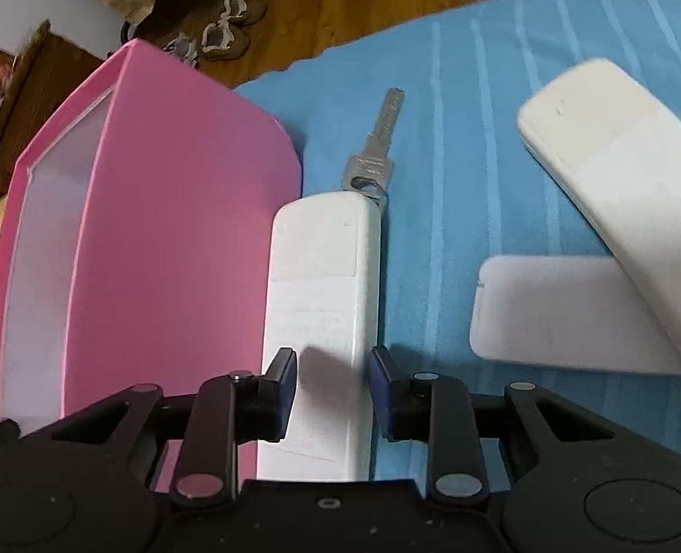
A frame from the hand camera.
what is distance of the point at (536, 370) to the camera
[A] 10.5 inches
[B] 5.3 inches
[B]

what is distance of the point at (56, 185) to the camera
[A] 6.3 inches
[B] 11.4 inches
[B]

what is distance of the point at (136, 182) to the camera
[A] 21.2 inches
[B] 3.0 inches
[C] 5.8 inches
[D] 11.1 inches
[C]

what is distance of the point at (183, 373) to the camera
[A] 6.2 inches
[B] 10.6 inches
[A]

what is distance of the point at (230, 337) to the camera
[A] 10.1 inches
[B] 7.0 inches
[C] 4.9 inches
[B]

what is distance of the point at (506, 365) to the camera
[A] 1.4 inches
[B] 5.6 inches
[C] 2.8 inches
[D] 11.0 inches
[B]

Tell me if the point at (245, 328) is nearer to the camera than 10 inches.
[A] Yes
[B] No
[A]

